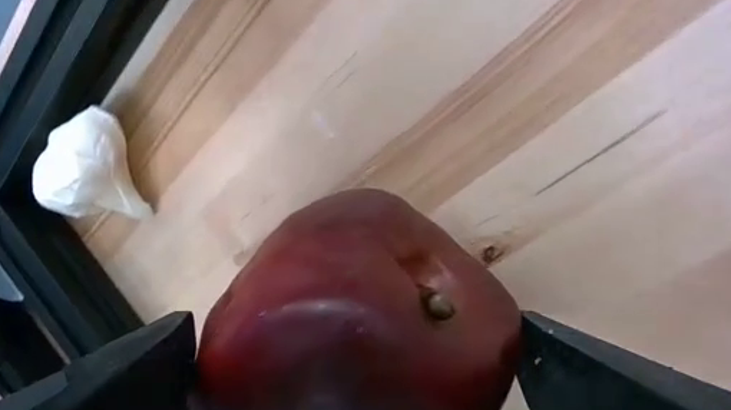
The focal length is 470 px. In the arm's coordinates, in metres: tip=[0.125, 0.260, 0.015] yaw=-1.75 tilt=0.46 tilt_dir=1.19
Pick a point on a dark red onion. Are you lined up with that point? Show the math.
Dark red onion: pixel (354, 344)
Going straight down, the gripper lands at: (358, 335)
Gap right in the image ≈ 0.012 m
Gap up in the image ≈ 0.014 m
Image right, in the arm's axes = (cos(yaw), sin(yaw)) = (cos(-1.75), sin(-1.75)) = (-0.178, -0.984)
Image up, in the arm's axes = (-sin(yaw), cos(yaw)) = (0.984, -0.178)
Move = gap right × image right + gap up × image up = 0.012 × (-0.178, -0.984) + 0.014 × (0.984, -0.178) = (0.012, -0.014) m
Target = tip + move = (0.125, 0.260) + (0.012, -0.014) = (0.137, 0.246) m
Distance to move = √(0.012² + (-0.014)²) = 0.018 m
Lined up (within 0.02 m)? 0.018 < 0.02, so yes
